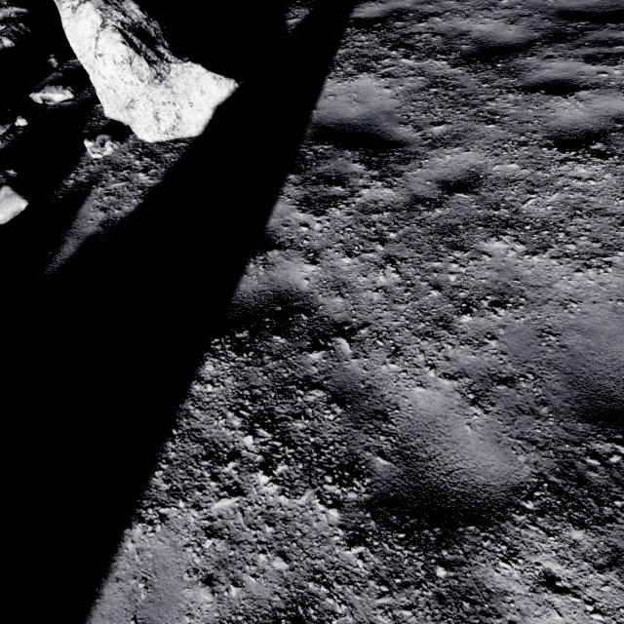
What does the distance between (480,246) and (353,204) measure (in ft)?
4.57

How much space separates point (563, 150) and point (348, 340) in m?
3.16

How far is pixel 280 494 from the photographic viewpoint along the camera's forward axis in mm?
2307

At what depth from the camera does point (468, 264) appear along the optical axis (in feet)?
9.67

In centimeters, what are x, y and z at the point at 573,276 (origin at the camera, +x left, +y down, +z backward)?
(-229, -31, -272)

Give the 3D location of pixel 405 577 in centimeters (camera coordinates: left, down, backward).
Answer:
(-60, 172, -202)

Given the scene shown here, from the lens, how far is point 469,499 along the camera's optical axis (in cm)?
214

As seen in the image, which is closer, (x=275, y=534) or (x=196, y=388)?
(x=275, y=534)

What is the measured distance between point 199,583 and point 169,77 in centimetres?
563

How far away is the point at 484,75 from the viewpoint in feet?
13.9

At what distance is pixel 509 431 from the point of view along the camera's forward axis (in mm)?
2271

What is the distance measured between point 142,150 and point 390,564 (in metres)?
5.53

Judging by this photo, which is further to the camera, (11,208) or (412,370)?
(11,208)

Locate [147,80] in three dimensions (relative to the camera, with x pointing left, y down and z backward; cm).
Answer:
(219, -308, -415)

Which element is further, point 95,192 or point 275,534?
point 95,192

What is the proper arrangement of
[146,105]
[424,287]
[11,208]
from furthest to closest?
[146,105], [11,208], [424,287]

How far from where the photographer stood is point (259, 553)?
7.08 feet

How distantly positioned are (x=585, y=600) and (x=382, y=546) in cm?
117

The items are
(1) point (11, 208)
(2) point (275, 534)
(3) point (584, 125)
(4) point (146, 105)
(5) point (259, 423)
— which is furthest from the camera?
(4) point (146, 105)

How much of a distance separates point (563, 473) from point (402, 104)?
14.7 ft

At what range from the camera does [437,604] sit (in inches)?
76.4

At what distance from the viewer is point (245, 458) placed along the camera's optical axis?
8.00ft

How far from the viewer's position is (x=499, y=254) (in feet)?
9.64
